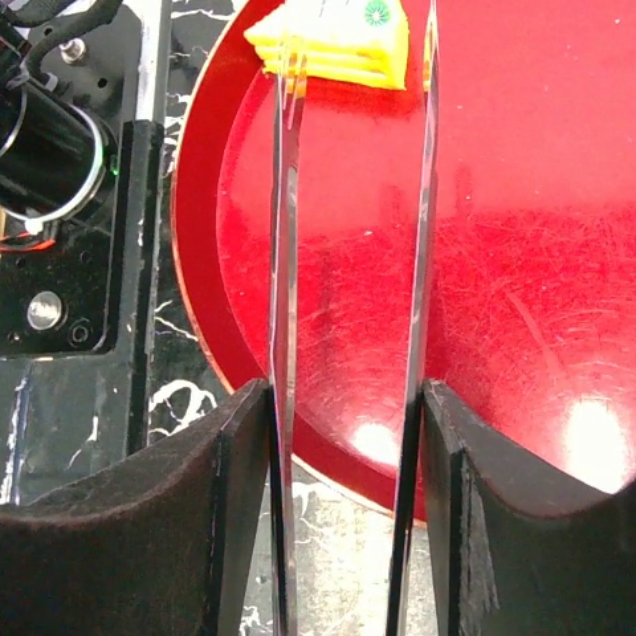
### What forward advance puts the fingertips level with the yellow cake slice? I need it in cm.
About 16.8 cm

